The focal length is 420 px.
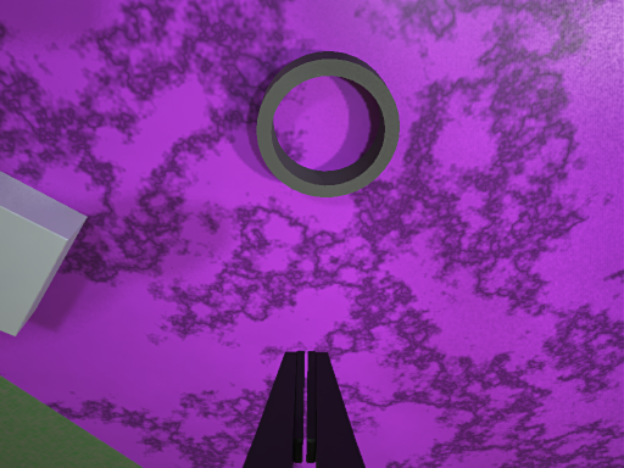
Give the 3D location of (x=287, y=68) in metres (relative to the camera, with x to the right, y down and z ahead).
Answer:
(-0.016, -0.105, 0.266)

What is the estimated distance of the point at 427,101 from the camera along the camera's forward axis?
291 mm

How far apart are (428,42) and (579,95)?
11.6 centimetres

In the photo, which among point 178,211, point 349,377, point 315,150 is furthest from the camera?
point 349,377

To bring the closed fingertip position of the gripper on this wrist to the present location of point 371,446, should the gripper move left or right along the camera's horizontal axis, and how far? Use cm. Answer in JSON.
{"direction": "right", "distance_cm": 7.8}

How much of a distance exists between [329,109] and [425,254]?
0.155 meters

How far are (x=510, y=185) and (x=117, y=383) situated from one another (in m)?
0.443

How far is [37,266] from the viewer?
32.4cm

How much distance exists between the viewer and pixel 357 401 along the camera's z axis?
0.485 m

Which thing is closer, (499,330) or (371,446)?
(499,330)

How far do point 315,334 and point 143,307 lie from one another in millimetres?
169

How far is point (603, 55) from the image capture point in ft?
0.903

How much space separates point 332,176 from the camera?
312 mm

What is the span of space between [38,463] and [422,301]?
2415 millimetres

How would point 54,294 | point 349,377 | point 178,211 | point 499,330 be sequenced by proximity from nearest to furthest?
1. point 178,211
2. point 54,294
3. point 499,330
4. point 349,377

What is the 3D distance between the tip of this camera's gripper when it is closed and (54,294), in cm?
35.6

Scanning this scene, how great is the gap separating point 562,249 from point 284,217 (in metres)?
0.245

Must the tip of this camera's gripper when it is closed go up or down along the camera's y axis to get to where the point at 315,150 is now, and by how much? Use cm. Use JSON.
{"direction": "up", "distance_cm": 9.9}

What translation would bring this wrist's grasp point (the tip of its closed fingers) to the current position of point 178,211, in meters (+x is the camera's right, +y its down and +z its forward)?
(-0.107, -0.056, 0.216)

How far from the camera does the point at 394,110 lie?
0.270m

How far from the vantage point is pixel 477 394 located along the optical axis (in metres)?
0.480

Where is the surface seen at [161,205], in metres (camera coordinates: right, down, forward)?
(-0.121, -0.023, 0.334)

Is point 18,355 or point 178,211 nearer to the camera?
point 178,211

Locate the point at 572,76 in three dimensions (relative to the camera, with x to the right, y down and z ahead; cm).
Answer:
(17.7, -10.7, 28.2)

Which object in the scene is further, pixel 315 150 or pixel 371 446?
pixel 371 446

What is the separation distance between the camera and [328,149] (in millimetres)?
310

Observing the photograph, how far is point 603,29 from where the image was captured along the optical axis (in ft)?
0.874
